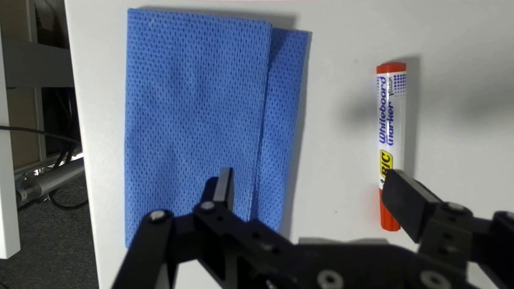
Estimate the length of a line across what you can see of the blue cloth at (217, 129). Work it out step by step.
Actual size: about 13.2 cm
Opposite edges: (125, 127), (293, 131)
Apparent size = sqrt((293 - 125)^2 + (131 - 127)^2) = 168 px
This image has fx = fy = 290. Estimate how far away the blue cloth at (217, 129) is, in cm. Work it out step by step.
Depth = focal length * actual size / apparent size = 290 * 13.2 / 168 = 22.8 cm
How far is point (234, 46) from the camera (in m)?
0.213
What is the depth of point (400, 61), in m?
0.230
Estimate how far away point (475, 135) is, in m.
0.242
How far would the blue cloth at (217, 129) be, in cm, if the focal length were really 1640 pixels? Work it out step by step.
Depth = focal length * actual size / apparent size = 1640 * 13.2 / 168 = 128.9 cm
